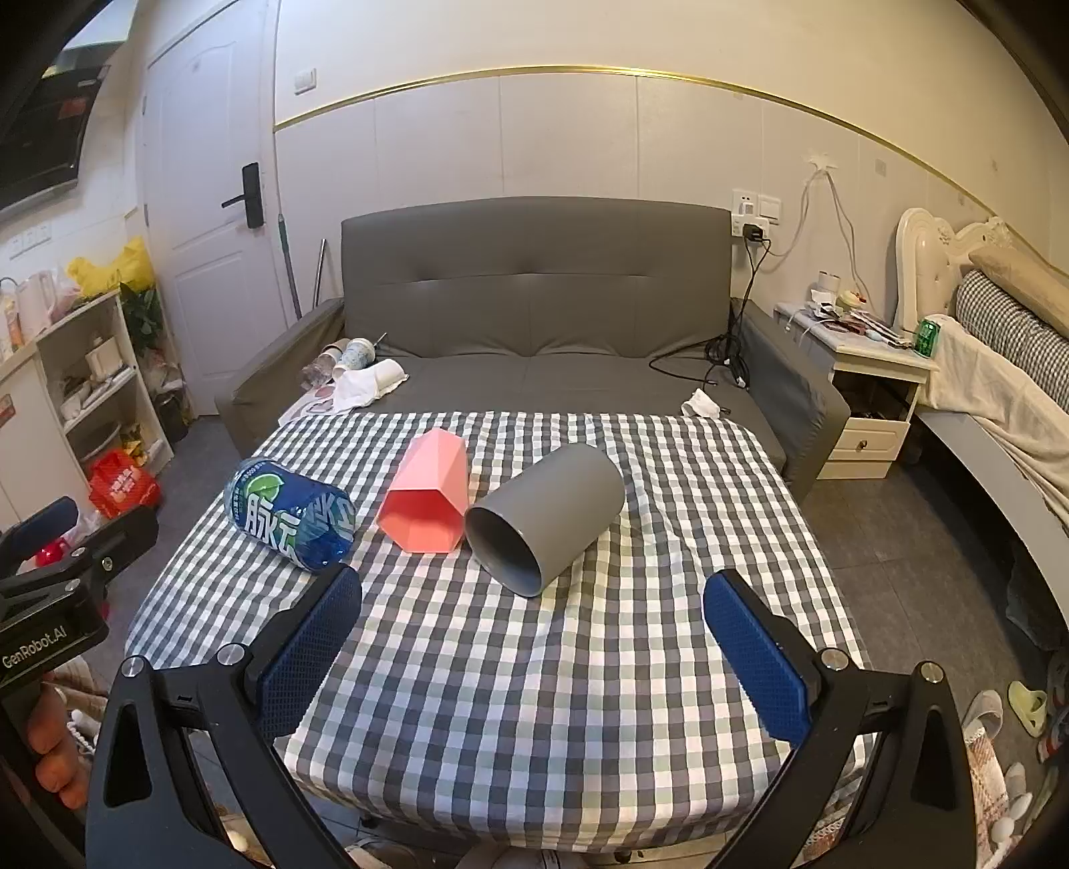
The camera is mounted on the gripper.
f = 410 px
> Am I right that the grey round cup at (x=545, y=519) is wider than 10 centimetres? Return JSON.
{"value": false}
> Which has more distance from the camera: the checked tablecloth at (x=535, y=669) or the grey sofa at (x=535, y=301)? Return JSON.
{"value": "grey sofa"}
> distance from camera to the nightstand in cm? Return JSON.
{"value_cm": 107.0}
